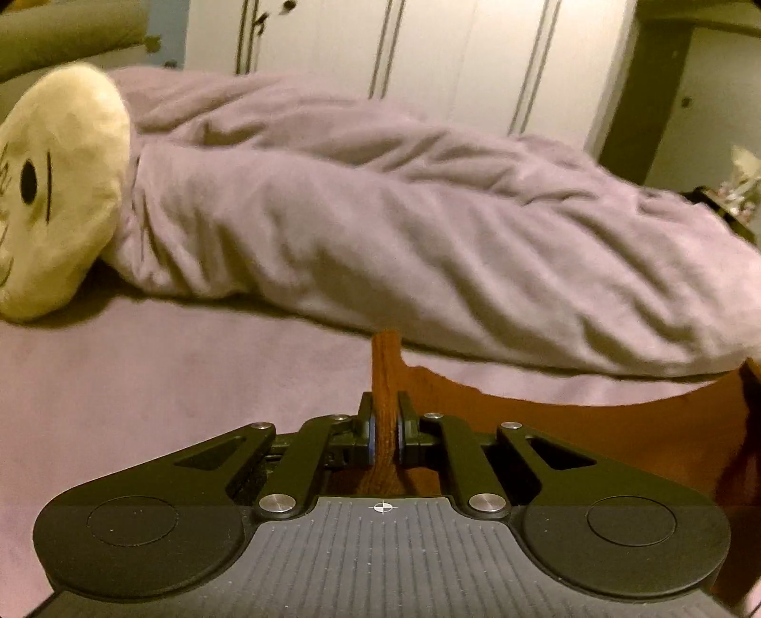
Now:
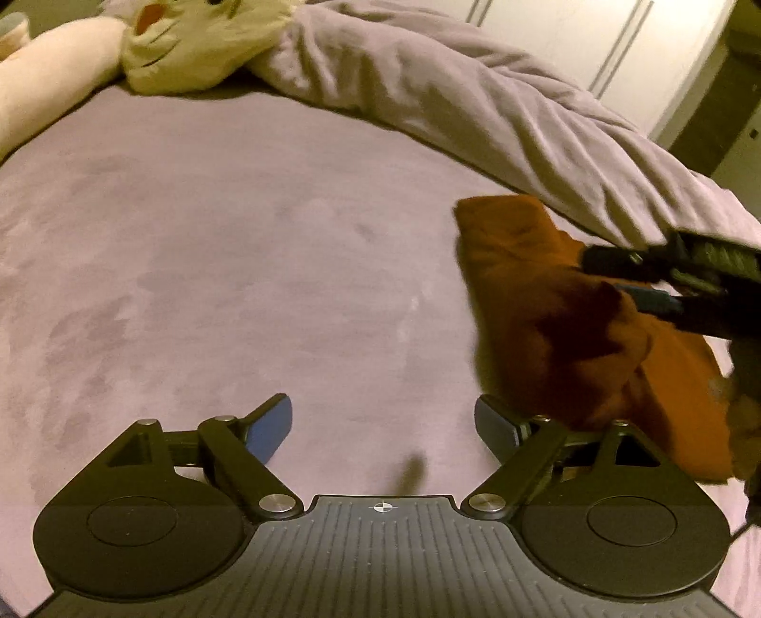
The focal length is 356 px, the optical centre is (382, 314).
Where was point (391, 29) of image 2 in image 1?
[253, 162]
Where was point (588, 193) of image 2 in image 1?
[561, 332]
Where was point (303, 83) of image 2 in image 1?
[164, 278]
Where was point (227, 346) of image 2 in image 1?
out of view
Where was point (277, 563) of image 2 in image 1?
on the gripper
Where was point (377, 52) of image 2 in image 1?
[238, 214]
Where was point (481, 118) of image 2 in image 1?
[398, 279]
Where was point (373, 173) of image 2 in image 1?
hidden
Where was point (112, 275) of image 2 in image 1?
out of view
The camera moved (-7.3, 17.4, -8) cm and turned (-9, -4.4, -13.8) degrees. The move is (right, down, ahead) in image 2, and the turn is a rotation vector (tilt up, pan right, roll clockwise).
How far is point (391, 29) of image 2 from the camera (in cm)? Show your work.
Match in image 1: (253, 162)
Lens distortion: too large to triangulate
Estimated depth ≈ 38.1 cm
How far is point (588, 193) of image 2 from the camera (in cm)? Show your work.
Match in image 1: (561, 332)
Lens distortion: too large to triangulate
Estimated depth ≈ 39.1 cm
